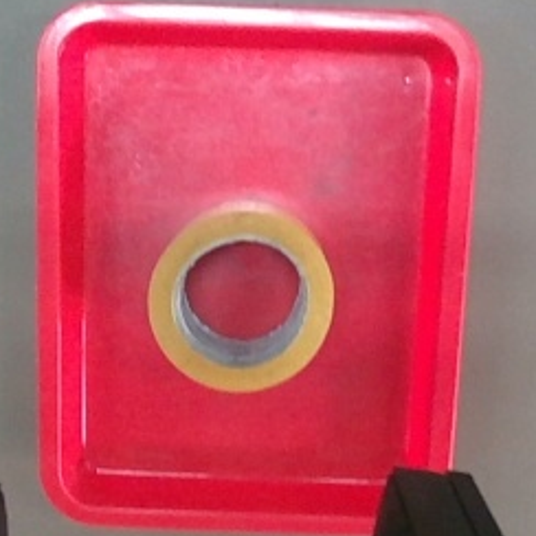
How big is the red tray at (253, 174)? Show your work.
Actual span ≈ 33.2 cm
Edges: (245, 528), (261, 10)
Span in the image = √((261 − 245)² + (528 − 10)²) = 518 px
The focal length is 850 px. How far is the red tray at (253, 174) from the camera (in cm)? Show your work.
Distance from the camera = focal length × actual span ÷ span in the image = 850 × 33.2 ÷ 518 = 54.5 cm
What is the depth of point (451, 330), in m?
0.536
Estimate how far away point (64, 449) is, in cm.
55.6
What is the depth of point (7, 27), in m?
0.538
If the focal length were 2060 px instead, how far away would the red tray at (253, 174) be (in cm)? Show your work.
Distance from the camera = focal length × actual span ÷ span in the image = 2060 × 33.2 ÷ 518 = 132.0 cm
